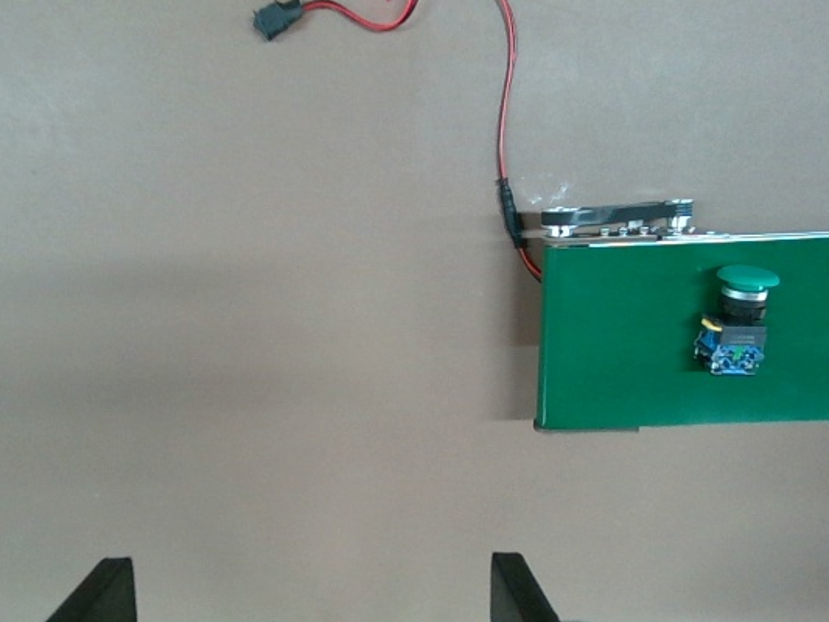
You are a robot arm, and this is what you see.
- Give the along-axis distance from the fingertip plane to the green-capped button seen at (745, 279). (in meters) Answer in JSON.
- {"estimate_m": 0.268}
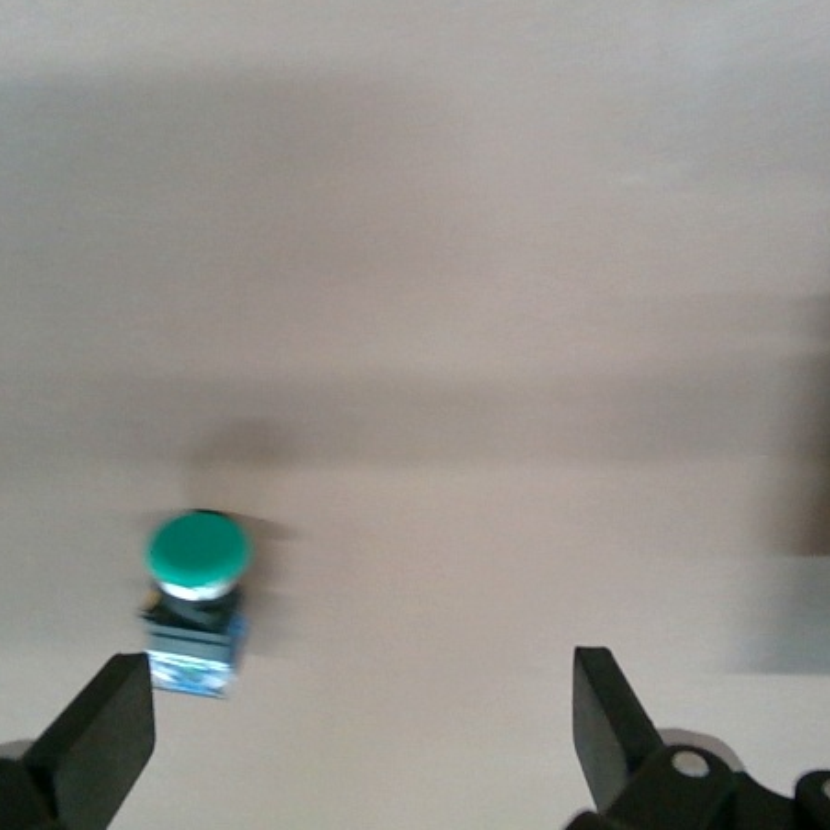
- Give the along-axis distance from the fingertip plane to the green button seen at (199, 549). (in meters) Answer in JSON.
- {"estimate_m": 0.112}
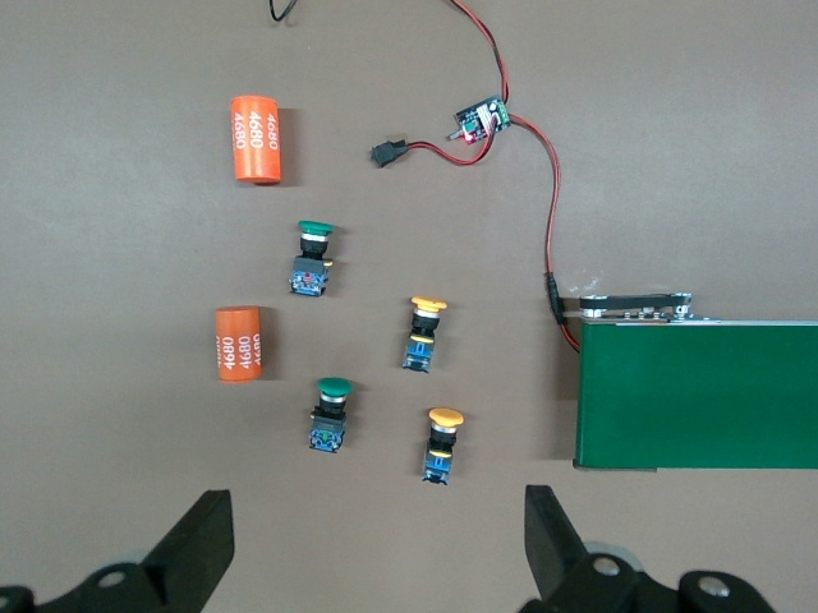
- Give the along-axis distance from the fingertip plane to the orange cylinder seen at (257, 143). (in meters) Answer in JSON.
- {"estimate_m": 0.352}
